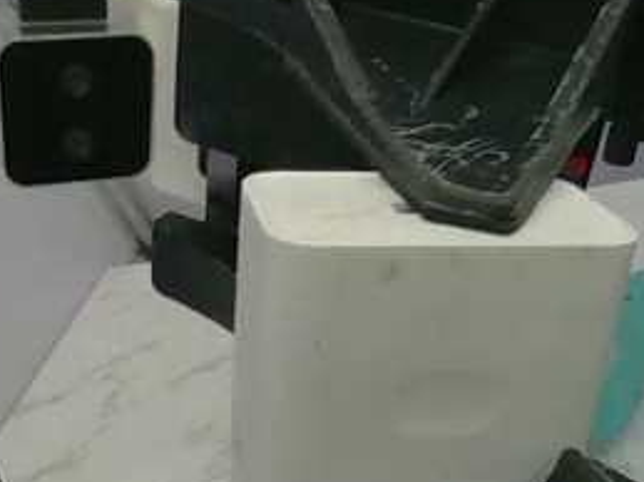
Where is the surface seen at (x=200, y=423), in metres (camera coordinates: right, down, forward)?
(-0.093, 0.140, 0.731)

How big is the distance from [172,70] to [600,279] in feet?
0.508

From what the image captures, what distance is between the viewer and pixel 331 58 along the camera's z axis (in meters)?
0.175

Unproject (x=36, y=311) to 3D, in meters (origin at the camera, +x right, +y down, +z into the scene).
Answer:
(-0.269, 0.067, 0.906)

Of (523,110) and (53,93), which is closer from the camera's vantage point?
(523,110)

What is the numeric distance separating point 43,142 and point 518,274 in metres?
0.164

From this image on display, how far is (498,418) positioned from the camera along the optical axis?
0.142 meters

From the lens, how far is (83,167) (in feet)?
0.880

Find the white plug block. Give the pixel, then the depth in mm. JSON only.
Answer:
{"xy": [426, 373], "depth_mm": 137}

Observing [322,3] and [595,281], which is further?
[322,3]

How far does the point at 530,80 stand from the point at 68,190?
839 mm

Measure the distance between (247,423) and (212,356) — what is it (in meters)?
0.660

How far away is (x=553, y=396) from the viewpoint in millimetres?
143

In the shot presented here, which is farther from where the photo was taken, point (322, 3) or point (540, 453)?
point (322, 3)

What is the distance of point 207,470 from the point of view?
68.3 cm

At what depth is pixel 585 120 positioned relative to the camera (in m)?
0.172

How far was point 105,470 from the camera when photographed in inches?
28.80

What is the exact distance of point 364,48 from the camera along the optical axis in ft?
0.623
